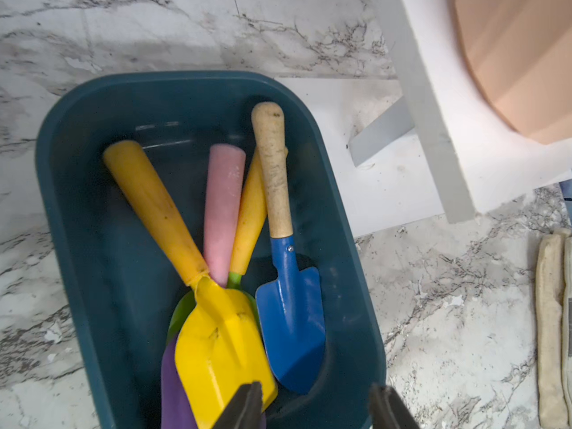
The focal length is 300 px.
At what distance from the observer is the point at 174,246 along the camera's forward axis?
0.202 metres

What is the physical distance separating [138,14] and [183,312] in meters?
0.224

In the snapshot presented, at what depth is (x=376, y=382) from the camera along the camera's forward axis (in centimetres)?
20.0

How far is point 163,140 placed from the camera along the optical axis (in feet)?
0.792

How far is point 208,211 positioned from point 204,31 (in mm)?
159

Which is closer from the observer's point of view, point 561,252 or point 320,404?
point 320,404

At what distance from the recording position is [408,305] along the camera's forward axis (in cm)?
29.9

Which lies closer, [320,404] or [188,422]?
[188,422]

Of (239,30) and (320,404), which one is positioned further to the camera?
(239,30)

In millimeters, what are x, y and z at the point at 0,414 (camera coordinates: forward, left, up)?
(185, 164, -109)

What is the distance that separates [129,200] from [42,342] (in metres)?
0.097

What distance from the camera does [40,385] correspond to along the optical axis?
19.3 centimetres

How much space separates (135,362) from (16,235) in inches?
4.15

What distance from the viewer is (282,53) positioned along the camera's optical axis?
0.996 ft

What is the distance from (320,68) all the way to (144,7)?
0.161 meters

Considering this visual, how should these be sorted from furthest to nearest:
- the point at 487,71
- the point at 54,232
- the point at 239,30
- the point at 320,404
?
the point at 239,30 → the point at 320,404 → the point at 54,232 → the point at 487,71

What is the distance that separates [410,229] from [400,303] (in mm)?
77

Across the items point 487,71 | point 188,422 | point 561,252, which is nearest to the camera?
point 487,71

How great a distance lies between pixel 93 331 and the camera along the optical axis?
0.155 m

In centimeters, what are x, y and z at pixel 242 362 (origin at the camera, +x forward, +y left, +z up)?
(20.3, 2.8, -9.5)

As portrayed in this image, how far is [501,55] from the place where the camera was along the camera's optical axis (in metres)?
0.125

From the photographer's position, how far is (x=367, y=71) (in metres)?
0.342

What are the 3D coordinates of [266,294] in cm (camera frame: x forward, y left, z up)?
(22.5, 1.3, -5.7)
